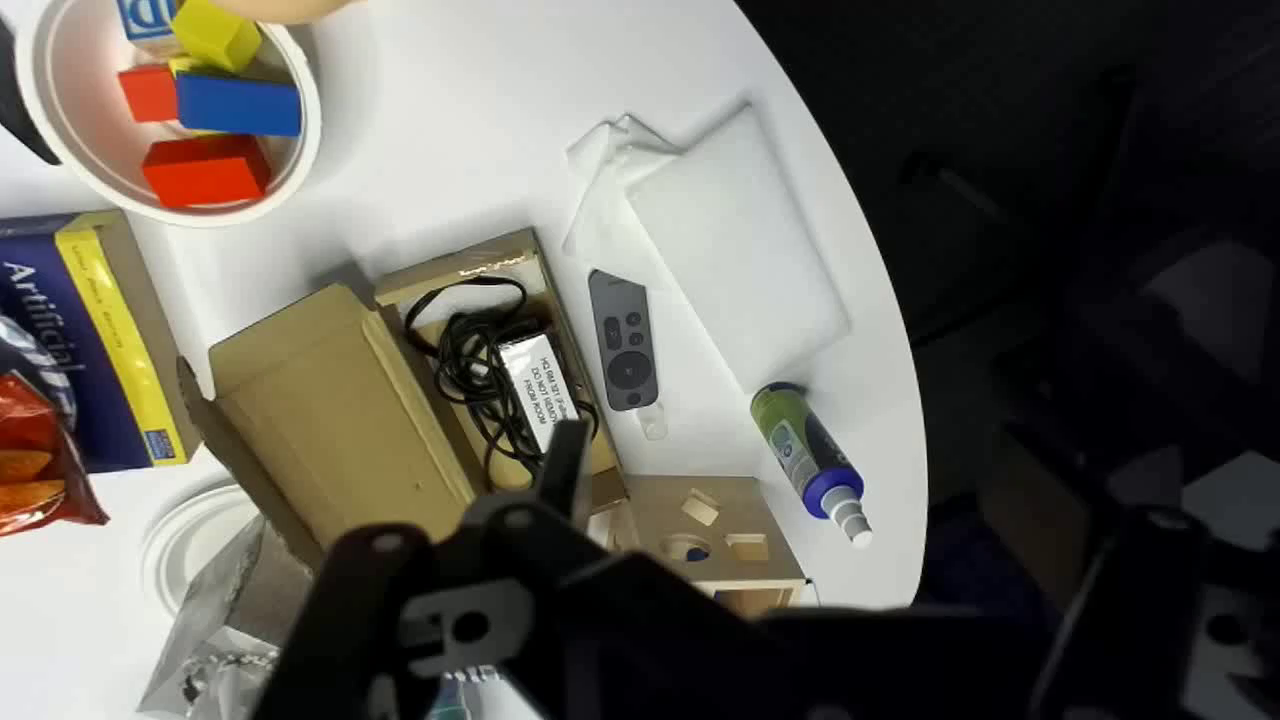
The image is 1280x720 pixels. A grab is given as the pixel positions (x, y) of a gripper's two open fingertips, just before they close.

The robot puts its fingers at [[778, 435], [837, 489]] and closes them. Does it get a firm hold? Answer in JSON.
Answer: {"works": false, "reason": "finger_hits_object"}

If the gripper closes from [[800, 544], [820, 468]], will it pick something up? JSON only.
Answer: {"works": false, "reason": "slips"}

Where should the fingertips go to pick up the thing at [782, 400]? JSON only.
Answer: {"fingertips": [[797, 510], [869, 497]]}

